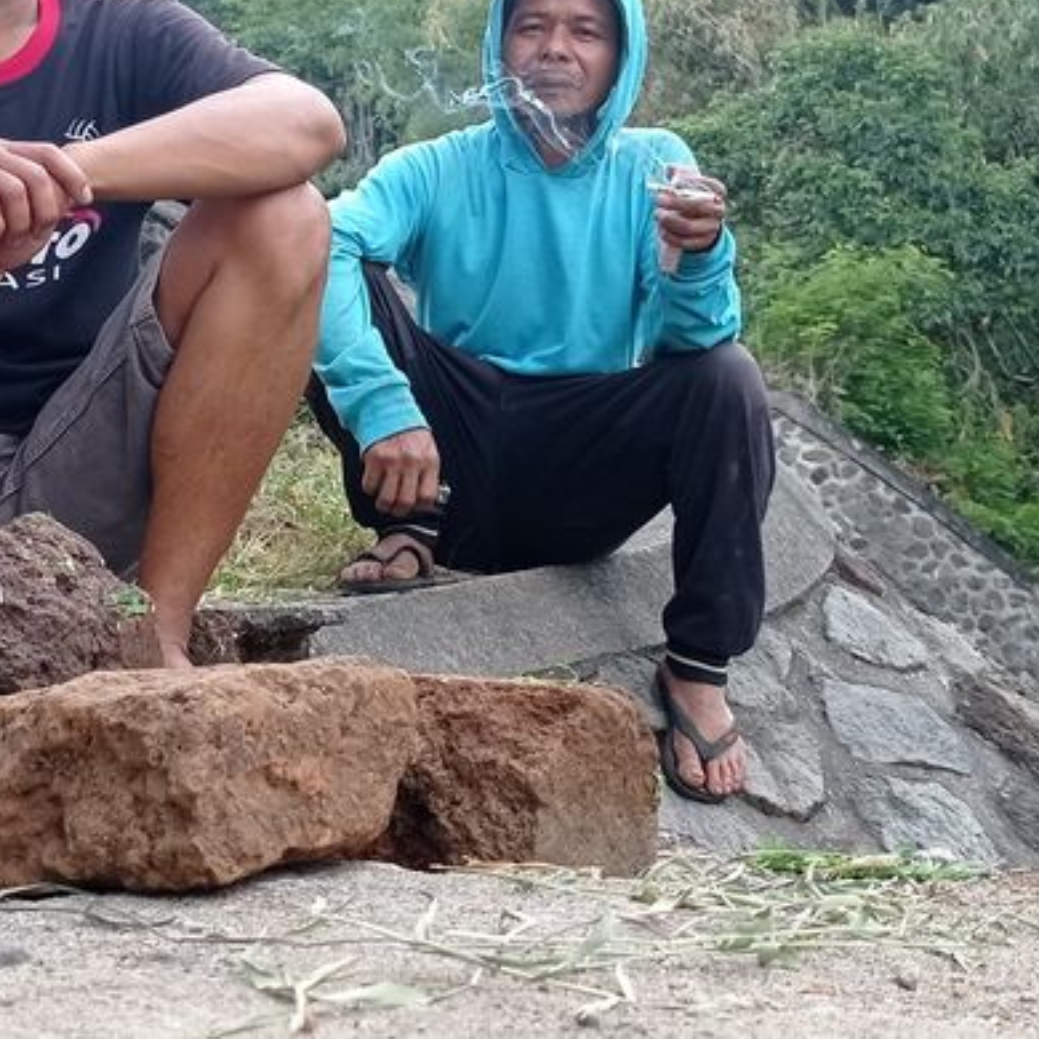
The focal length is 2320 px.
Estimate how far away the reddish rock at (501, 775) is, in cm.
249.2
